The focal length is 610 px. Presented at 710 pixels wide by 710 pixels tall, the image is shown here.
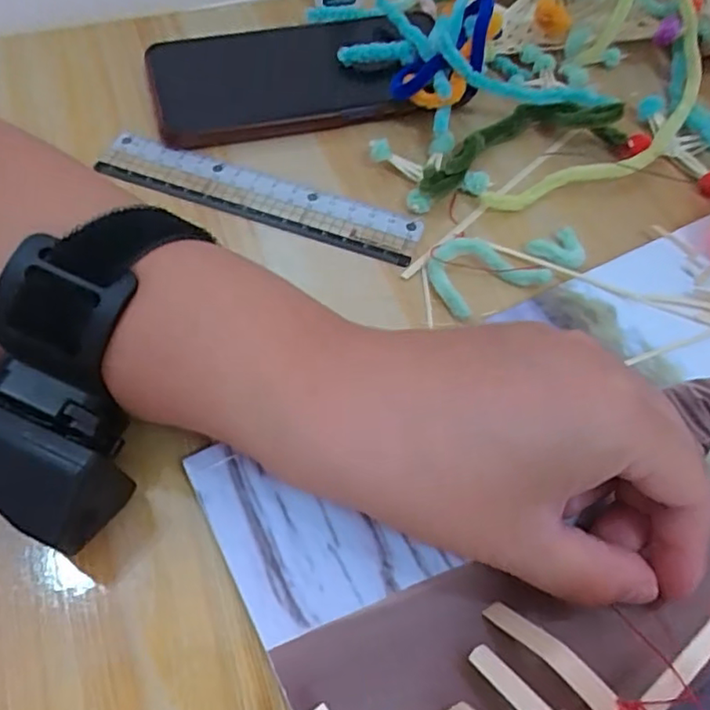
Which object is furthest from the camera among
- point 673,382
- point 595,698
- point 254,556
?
point 673,382

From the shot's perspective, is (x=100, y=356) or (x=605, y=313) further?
(x=605, y=313)

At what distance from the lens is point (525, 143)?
0.321 metres

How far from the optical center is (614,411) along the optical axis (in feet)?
0.522

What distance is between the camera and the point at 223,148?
11.99 inches

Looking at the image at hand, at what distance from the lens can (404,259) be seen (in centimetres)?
27.4

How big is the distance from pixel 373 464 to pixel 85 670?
113 mm

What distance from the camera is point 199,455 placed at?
0.210 metres

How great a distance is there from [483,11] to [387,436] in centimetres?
26.7

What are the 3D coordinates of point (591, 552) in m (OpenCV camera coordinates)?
(0.068, 0.057, 0.176)

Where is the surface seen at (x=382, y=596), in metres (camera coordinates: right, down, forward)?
(0.009, 0.078, 0.195)

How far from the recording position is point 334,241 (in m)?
0.279

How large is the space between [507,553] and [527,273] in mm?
136

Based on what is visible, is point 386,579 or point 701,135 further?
point 701,135

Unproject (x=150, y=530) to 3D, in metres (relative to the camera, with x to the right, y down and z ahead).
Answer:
(-0.069, 0.059, 0.206)

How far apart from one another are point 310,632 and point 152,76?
0.297 m

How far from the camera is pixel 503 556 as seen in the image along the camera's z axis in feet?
0.559

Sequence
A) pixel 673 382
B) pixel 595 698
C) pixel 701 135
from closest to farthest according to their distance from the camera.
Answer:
1. pixel 595 698
2. pixel 673 382
3. pixel 701 135

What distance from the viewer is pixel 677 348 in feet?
0.813

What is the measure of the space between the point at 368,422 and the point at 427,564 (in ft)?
0.220

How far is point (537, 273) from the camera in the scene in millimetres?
265

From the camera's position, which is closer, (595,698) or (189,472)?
(595,698)

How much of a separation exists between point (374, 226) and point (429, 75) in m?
0.087
